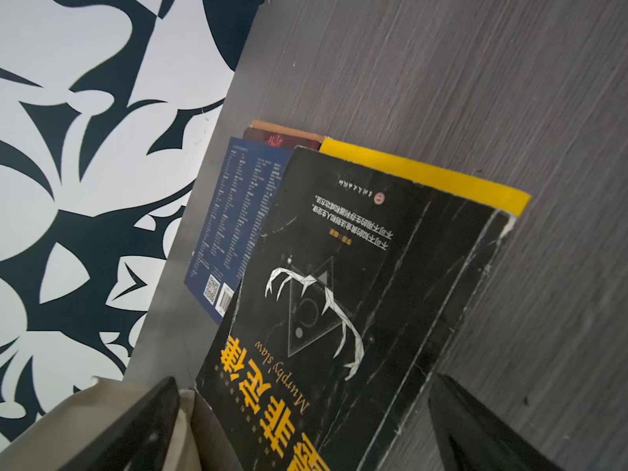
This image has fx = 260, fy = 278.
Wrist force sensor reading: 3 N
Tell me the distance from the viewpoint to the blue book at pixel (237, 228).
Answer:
0.286 meters, roughly.
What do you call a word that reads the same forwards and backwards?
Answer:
It is called a palindrome.
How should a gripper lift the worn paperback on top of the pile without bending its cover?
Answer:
Grip it firmly across the spine
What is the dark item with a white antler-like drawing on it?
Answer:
A book
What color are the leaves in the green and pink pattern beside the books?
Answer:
The pattern isn't green and pink; it has white leaf and petal shapes on a dark background.
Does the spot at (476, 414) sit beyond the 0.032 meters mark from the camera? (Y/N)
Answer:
Y.
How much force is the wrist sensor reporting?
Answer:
The wrist sensor is reporting 3 N.
